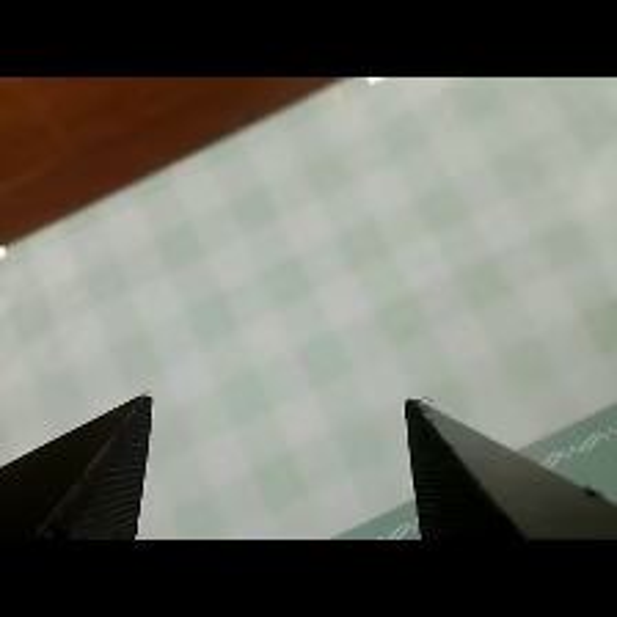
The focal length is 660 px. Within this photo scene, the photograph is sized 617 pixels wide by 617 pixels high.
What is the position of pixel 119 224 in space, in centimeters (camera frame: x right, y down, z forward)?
(-15.7, -8.9, 62.0)

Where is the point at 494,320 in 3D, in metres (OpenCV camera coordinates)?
(0.176, 0.001, 0.564)

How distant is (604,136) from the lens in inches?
22.76

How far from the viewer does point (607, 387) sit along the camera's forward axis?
0.543 m

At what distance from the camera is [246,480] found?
1.837 ft

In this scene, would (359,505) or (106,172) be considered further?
(106,172)

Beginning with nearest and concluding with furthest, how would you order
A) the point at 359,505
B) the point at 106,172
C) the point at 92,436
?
the point at 92,436, the point at 359,505, the point at 106,172

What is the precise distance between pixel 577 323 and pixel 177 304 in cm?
34.6

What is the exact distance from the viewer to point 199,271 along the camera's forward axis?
1.980ft

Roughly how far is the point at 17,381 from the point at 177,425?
0.157 metres

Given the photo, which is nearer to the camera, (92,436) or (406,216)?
(92,436)

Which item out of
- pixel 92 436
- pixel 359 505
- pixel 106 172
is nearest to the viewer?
pixel 92 436

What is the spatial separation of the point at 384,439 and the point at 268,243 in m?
0.201

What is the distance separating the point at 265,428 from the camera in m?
0.568

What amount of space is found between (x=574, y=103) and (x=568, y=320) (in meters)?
0.196

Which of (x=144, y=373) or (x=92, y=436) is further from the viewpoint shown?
(x=144, y=373)

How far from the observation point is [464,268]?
1.887 feet

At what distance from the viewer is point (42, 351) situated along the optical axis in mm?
607

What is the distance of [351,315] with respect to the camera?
57.9 cm

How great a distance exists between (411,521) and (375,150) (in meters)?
0.326

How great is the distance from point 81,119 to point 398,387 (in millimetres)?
376

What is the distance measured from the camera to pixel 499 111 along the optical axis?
594mm

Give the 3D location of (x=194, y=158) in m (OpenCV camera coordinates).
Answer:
(-0.087, -0.151, 0.620)
